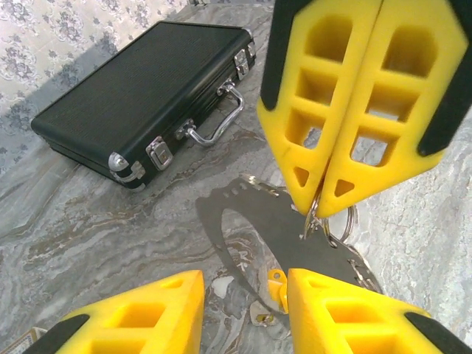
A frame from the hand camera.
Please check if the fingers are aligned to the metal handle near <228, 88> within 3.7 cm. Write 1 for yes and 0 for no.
1
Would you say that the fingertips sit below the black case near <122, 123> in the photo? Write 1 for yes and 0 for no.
1
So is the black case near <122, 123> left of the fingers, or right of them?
left
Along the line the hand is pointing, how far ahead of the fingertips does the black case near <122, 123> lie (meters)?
around 0.276 m
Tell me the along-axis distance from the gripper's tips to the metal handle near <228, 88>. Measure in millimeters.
around 360 mm
